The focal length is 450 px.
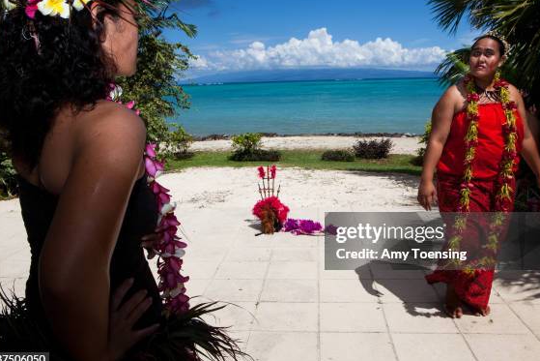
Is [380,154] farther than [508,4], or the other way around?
[380,154]

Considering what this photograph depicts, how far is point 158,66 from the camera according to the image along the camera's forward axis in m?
12.2

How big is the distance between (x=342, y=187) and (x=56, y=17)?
360 inches

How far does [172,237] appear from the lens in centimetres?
194

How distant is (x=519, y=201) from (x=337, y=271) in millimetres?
3125

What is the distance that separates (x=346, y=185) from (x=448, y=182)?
647cm

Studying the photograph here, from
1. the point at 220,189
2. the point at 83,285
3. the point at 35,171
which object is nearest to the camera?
the point at 83,285

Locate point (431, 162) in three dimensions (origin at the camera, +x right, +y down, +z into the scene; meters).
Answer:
(1.29, -0.15, 3.60)

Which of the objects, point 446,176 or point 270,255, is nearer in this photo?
point 446,176

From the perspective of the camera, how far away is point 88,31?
1.05 m

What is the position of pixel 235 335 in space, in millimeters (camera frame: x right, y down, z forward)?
(-270, 1201, 3537)

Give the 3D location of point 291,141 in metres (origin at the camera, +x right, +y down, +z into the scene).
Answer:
(1.12, -2.04, 23.90)

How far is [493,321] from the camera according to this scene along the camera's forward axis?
11.9 feet

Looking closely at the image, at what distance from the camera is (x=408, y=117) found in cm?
4333

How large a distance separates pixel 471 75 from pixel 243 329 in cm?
269

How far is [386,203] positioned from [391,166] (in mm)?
6229

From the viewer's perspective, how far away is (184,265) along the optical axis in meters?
5.13

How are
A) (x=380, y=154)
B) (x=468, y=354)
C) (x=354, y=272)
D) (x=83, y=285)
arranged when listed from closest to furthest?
(x=83, y=285) → (x=468, y=354) → (x=354, y=272) → (x=380, y=154)

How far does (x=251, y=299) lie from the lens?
4.17 metres

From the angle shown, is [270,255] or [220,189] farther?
[220,189]

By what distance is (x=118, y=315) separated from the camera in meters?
1.11

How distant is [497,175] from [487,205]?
25 cm

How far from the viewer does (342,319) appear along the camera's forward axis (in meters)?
3.73
